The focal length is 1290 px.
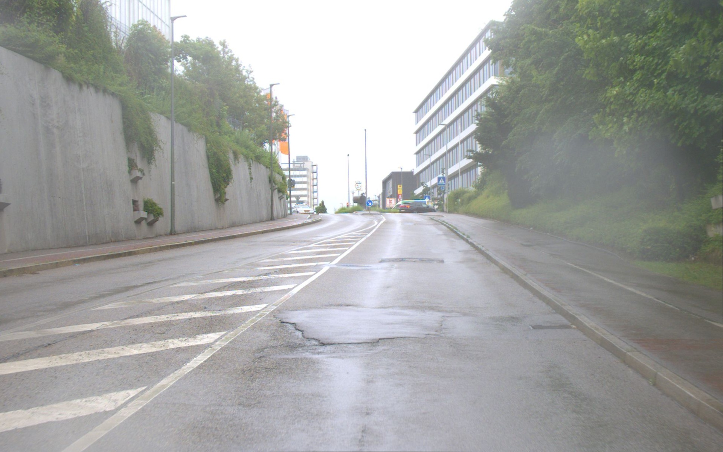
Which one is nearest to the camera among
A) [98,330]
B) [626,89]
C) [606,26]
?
[98,330]

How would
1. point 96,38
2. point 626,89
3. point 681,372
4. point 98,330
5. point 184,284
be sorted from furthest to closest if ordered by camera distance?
point 96,38 → point 626,89 → point 184,284 → point 98,330 → point 681,372

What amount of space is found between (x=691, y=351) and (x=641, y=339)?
3.20 ft

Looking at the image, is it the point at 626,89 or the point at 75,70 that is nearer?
the point at 626,89

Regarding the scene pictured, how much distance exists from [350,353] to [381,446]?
15.1ft

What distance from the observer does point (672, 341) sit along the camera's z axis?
41.7 feet

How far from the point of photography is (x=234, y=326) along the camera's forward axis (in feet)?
49.1

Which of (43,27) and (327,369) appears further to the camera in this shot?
(43,27)

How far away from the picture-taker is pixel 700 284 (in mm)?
20345

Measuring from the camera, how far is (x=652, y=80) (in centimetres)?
3106

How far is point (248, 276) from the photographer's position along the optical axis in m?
24.1

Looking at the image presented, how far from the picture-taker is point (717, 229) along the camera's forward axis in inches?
1076

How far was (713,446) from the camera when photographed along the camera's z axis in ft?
26.2

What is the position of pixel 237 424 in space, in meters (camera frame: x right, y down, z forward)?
(-0.81, 1.34, 8.61)

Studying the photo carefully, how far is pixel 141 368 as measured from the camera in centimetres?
1130

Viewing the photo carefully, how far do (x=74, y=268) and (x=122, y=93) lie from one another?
1685cm

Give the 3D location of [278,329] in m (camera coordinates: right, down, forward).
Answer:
(-0.92, 1.22, 14.62)

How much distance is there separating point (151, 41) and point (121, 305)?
33462mm

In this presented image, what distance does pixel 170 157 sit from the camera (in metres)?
47.7

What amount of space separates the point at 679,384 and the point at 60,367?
525 cm

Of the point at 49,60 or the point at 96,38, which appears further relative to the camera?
the point at 96,38

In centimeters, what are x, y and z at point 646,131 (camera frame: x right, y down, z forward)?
(676, -210, 3032)

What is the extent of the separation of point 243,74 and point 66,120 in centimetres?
3623
